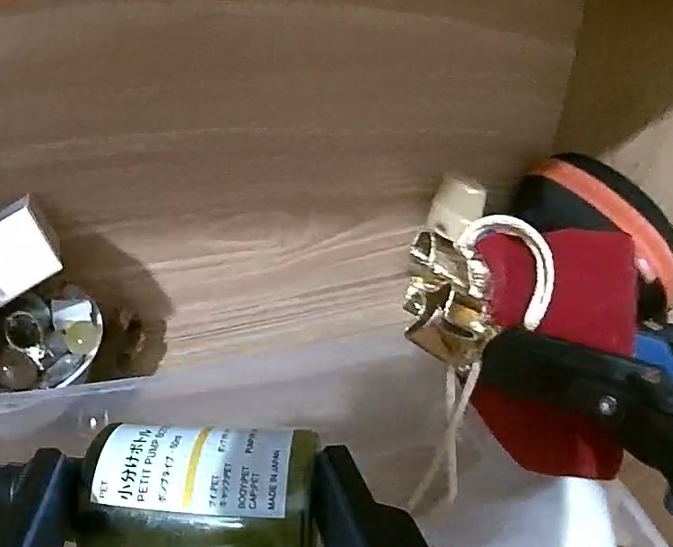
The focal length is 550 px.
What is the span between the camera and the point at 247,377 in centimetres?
23.4

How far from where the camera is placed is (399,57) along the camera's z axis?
0.355m

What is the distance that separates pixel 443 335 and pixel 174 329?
24.5 cm

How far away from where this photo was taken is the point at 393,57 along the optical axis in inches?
13.85

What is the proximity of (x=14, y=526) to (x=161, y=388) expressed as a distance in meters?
0.143

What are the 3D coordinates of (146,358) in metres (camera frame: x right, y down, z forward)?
(-0.117, 0.053, 0.324)

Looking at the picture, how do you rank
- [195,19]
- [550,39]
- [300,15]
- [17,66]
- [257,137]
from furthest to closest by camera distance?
1. [550,39]
2. [257,137]
3. [300,15]
4. [195,19]
5. [17,66]

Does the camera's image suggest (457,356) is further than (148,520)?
Yes

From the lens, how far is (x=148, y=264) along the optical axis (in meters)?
0.334

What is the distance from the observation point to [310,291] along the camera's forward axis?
0.421 meters

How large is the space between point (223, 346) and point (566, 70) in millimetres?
380

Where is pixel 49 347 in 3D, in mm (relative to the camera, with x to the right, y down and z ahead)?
(-137, 35, 238)

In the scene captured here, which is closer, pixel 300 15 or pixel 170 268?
pixel 300 15

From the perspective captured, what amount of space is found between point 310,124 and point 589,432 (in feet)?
0.843

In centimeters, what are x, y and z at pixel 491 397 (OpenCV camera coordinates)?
(4.8, 3.6, 16.1)

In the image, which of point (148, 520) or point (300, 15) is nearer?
point (148, 520)

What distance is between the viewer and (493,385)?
0.497 ft

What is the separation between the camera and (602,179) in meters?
0.393

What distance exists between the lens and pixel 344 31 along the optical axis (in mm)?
324

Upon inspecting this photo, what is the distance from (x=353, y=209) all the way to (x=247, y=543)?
321 mm

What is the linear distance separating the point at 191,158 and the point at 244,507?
0.828ft

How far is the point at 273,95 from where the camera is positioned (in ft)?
1.055

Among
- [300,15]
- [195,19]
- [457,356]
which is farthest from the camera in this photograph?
[300,15]
